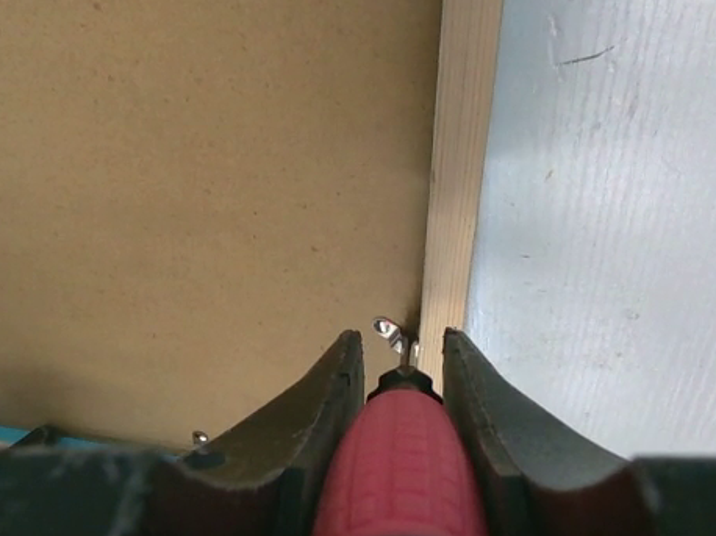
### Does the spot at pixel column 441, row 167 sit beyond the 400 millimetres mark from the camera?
No.

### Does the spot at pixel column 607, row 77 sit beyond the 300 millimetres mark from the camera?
No.

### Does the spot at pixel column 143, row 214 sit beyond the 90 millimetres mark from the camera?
Yes.

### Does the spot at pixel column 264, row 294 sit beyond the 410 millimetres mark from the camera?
No.

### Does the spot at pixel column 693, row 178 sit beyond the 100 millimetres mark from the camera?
Yes.

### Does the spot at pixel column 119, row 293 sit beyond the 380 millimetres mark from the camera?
No.

